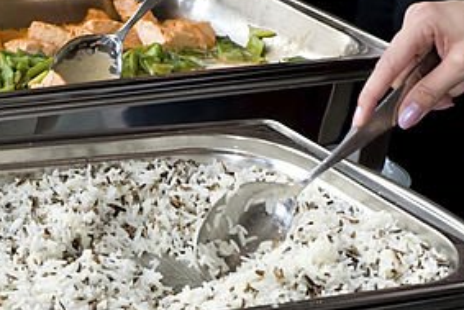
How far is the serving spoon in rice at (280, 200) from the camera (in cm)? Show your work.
Opposite edges: (196, 248), (395, 120)
Real size: about 21.2 cm
Apparent size = sqrt((395 - 196)^2 + (248 - 120)^2) = 237 px
Focal length: about 1550 px
Distance from the camera = focal length * real size / apparent size = 1550 * 21.2 / 237 = 138.6 cm
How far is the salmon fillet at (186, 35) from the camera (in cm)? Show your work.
Opposite edges: (162, 32), (216, 37)
Real size: about 6.9 cm
Apparent size = sqrt((216 - 162)^2 + (37 - 32)^2) = 54 px
Distance from the camera = focal length * real size / apparent size = 1550 * 6.9 / 54 = 198.1 cm
